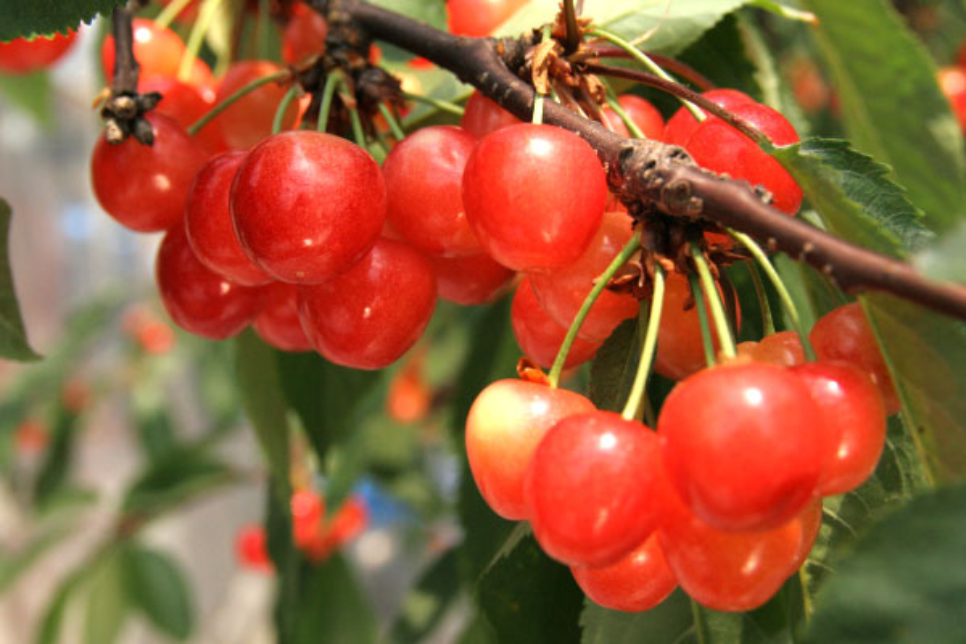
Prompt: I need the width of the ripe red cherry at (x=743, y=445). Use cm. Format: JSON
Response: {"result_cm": 2}

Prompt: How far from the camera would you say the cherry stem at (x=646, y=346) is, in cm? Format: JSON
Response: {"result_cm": 21}

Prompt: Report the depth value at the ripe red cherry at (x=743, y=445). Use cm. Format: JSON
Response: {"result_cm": 19}

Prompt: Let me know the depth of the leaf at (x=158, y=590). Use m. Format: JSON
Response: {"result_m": 0.70}

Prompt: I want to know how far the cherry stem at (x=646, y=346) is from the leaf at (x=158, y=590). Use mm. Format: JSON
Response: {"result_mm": 551}

